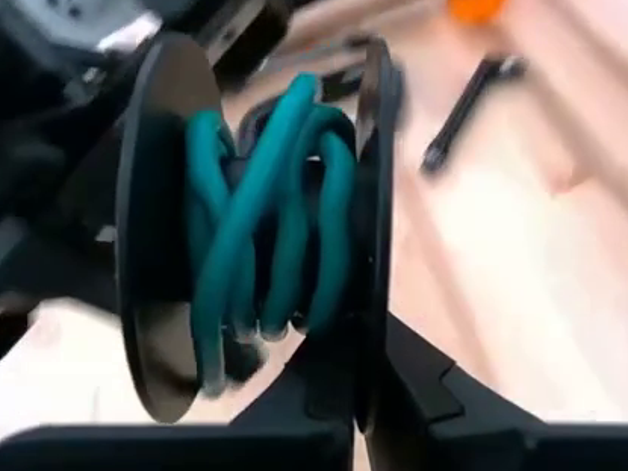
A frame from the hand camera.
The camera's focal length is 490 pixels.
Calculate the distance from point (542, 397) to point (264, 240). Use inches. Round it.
9 in.
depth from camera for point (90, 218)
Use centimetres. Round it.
14 cm.
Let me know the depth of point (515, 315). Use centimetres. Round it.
28 cm.
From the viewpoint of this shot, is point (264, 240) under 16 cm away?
Yes.
